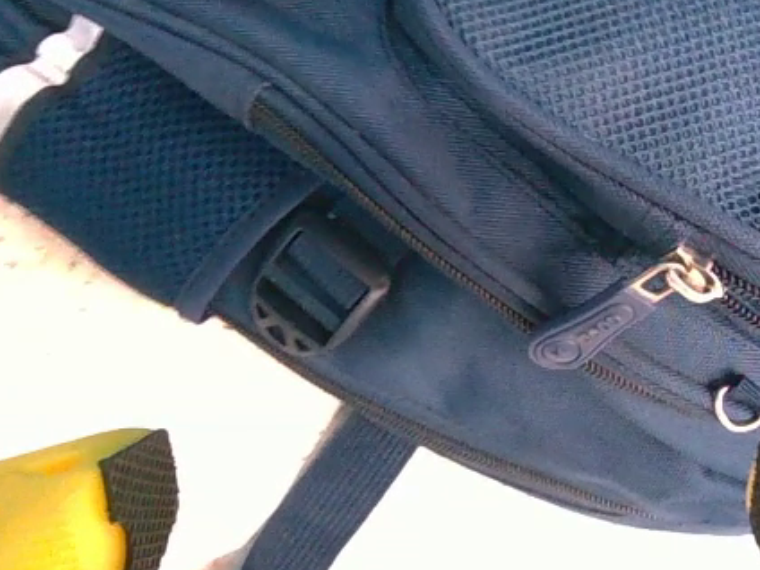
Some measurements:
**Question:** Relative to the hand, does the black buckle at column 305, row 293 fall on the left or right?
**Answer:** Left

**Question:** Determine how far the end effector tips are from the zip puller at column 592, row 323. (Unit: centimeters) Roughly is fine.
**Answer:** 7 cm

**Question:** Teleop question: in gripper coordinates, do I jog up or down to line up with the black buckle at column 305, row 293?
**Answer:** Down

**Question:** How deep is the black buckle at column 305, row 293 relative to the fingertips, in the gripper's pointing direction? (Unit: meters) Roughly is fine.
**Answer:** 0.10 m

